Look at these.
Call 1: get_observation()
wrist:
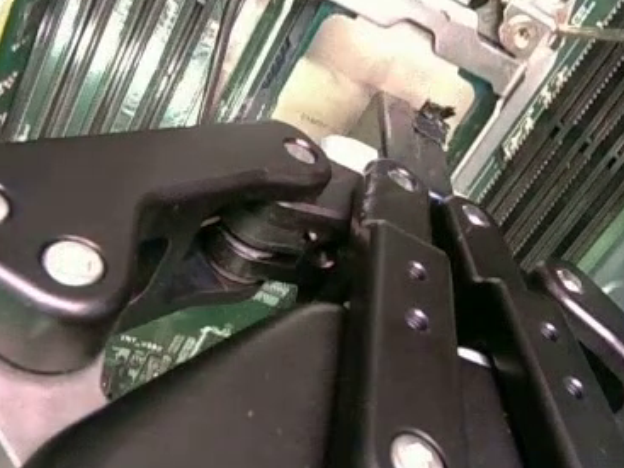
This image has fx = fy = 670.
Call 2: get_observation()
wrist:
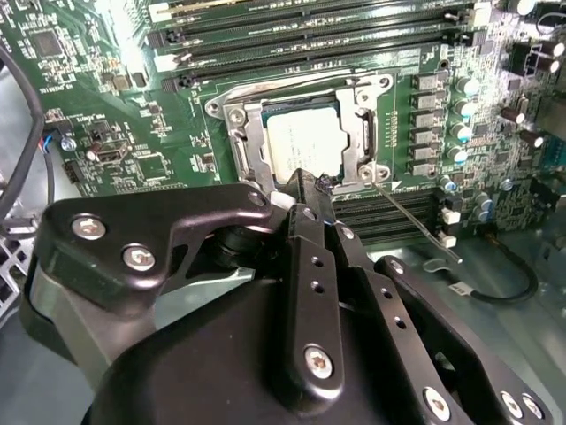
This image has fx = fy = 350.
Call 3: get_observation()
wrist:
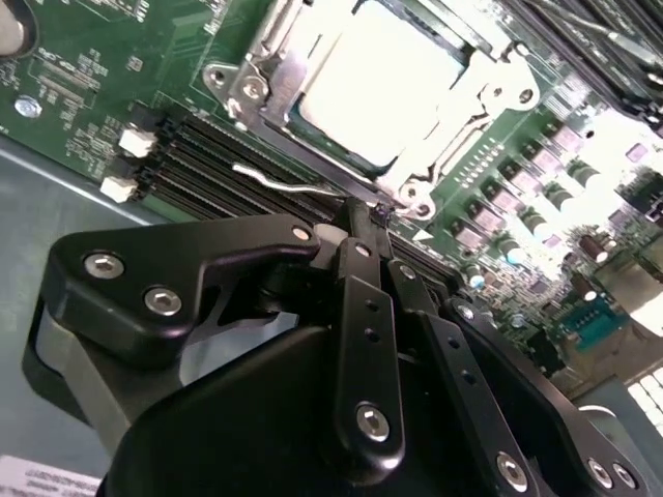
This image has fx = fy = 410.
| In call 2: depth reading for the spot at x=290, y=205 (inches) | 5.3 |
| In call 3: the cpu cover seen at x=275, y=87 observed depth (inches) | 5.4 |
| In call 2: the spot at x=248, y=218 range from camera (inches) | 4.1 |
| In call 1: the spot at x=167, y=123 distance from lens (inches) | 6.6 |
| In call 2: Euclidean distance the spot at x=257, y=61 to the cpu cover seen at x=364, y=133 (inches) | 2.8 |
